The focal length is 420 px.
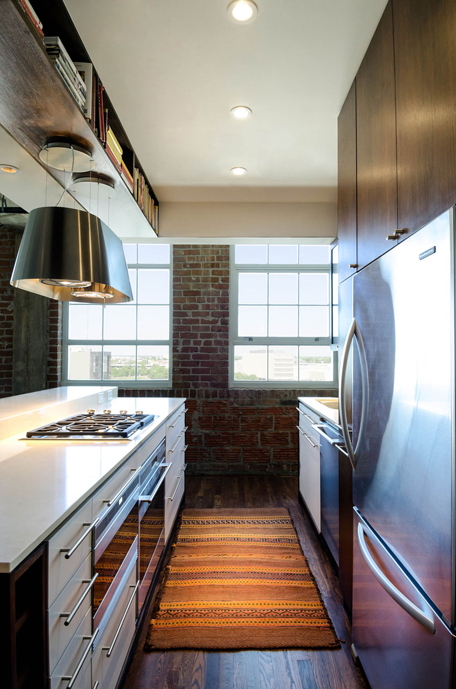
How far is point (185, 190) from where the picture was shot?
11.8 feet

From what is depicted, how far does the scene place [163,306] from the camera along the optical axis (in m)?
4.86

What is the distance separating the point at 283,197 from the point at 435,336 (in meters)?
2.84

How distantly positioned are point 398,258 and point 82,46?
1.66 metres

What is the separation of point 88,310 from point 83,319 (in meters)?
0.13

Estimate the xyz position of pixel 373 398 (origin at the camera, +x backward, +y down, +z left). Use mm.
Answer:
(-1556, 201, -543)

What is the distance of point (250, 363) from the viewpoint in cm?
480

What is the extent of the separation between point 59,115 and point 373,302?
149 cm

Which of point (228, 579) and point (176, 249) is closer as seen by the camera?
point (228, 579)

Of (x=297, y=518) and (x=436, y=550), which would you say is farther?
(x=297, y=518)

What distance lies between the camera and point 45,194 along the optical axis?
2535 millimetres

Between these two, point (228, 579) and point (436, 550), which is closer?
point (436, 550)

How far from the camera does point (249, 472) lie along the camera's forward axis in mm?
4637

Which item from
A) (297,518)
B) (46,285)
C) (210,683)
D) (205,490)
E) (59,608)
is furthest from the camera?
(205,490)

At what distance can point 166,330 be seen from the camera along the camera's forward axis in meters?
4.85

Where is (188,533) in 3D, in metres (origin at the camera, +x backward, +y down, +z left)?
(-3.12, 1.42, 0.30)

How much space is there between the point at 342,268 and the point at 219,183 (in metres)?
1.62

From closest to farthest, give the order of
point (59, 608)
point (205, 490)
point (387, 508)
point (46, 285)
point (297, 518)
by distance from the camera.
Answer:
point (59, 608) < point (387, 508) < point (46, 285) < point (297, 518) < point (205, 490)

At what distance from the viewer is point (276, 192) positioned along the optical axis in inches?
141

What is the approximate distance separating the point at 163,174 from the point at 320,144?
1234 millimetres

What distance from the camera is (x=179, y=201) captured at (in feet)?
12.0

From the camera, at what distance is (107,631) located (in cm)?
141

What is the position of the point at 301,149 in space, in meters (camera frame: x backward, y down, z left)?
(-2.87, -1.35, -0.51)
